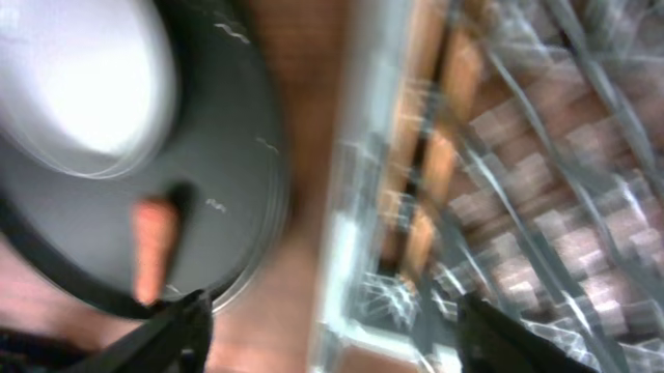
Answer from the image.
**Question:** Planning a pinch grasp on the carrot @ x=156, y=213: how wide is it?
A: 6.0cm
B: 2.9cm
**Answer:** B: 2.9cm

**Question:** what is distance between the carrot @ x=156, y=213 and the dishwasher rack @ x=547, y=226
A: 29.9cm
B: 54.5cm
**Answer:** A: 29.9cm

**Question:** Which is more close to camera, the dishwasher rack @ x=547, y=226 or the carrot @ x=156, y=213?
A: the dishwasher rack
B: the carrot
**Answer:** A: the dishwasher rack

